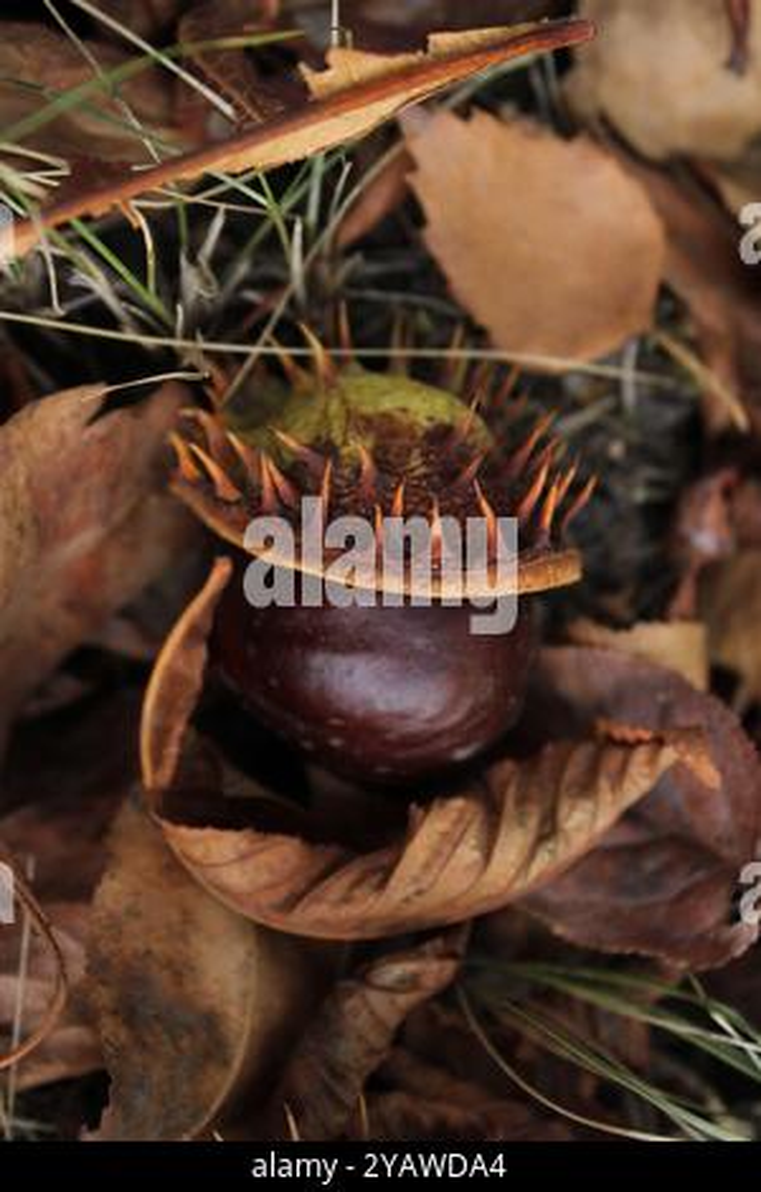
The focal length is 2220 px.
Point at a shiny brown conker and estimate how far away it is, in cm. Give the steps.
Location: (374, 683)
Endpoints: (214, 660), (521, 703)
Size in the image = √((521 - 214)² + (703 - 660)²) = 310 px
True size ≈ 3.5 cm
Depth = focal length × true size / size in the image = 2220 × 3.5 / 310 = 25.1 cm
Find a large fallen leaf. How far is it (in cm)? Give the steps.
Location: (325, 112)
Endpoints: (16, 234), (584, 21)
Size in the image = √((584 - 16)² + (234 - 21)²) = 607 px
True size ≈ 6.1 cm
Depth = focal length × true size / size in the image = 2220 × 6.1 / 607 = 22.3 cm
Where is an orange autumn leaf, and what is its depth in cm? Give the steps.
Location: (183, 992)
Endpoints: (133, 805), (204, 1127)
Size in the image = √((204 - 133)² + (1127 - 805)²) = 330 px
True size ≈ 3.7 cm
Depth = focal length × true size / size in the image = 2220 × 3.7 / 330 = 24.9 cm
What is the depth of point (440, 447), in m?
0.25
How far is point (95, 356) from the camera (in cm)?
26.8
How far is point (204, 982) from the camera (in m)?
0.25
